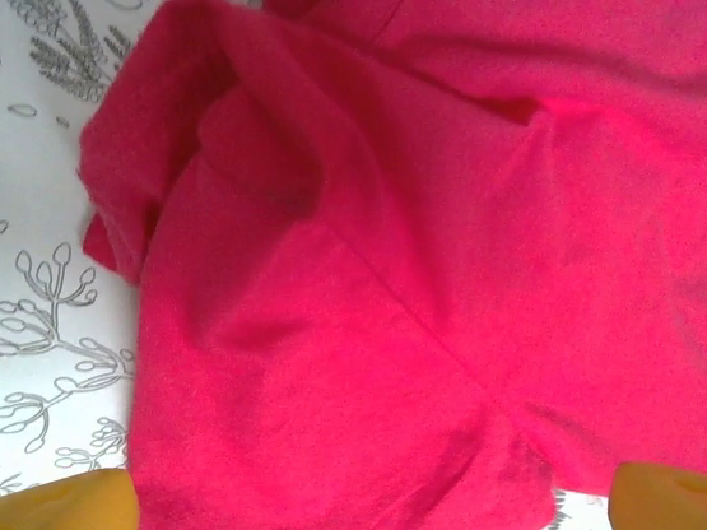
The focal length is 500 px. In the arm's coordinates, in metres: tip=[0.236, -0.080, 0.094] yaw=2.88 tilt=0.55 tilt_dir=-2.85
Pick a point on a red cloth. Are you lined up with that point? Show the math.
Red cloth: pixel (441, 245)
Going straight down, the gripper lands at: (263, 380)
Offset right in the picture ≈ 0.066 m
Offset up in the picture ≈ 0.040 m
Picture right, in the arm's axes = (cos(yaw), sin(yaw)) = (cos(2.88), sin(2.88)) = (-0.966, 0.259)
Picture up, in the arm's axes = (-sin(yaw), cos(yaw)) = (-0.259, -0.966)
Move = offset right · picture right + offset up · picture up = 0.066 · (-0.966, 0.259) + 0.040 · (-0.259, -0.966) = (-0.074, -0.022) m
New position = tip + move = (0.236, -0.080) + (-0.074, -0.022) = (0.162, -0.102) m
Length of the move = √((-0.074)² + (-0.022)²) = 0.077 m
Lined up (within 0.02 m)? 0.077 ≥ 0.02, so no
